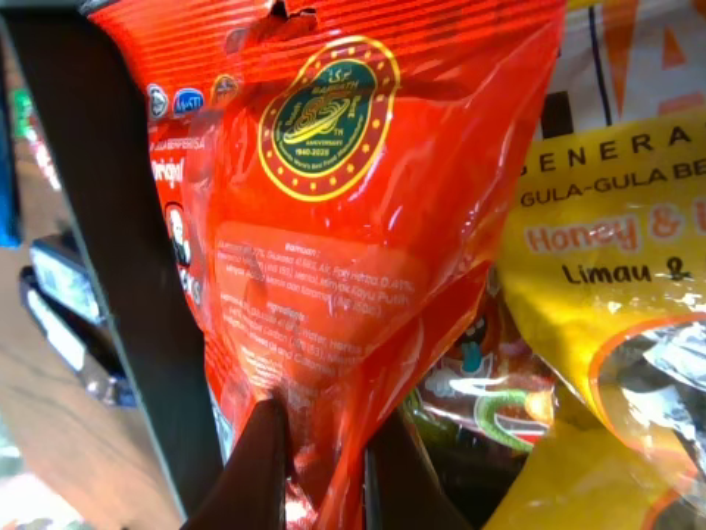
Looking through the camera, the surface at [137, 122] is about 0.139 m away.
The surface at [411, 305] is at a depth of 0.074 m.
Measured point to point, the surface at [183, 174] and the surface at [137, 122] are 0.040 m apart.
